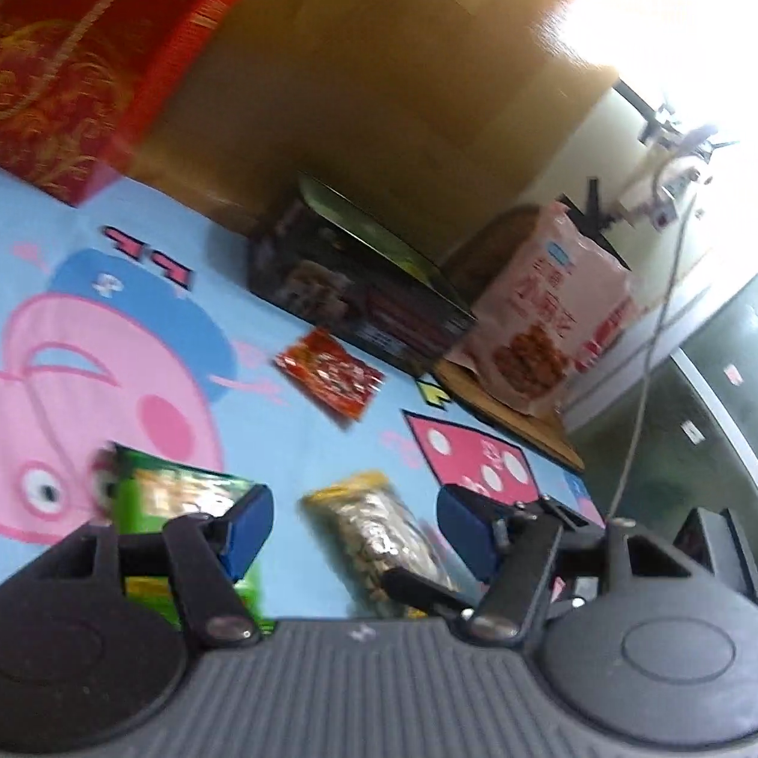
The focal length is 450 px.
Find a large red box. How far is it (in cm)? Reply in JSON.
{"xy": [62, 78], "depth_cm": 19.0}
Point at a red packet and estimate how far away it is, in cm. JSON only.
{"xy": [329, 375], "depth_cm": 32.0}
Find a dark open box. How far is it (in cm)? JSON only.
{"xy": [350, 276], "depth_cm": 35.0}
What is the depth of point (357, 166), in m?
0.41
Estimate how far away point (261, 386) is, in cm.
27.2
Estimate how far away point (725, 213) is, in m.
0.53
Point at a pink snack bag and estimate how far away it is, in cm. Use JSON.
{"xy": [549, 319], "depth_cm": 49.2}
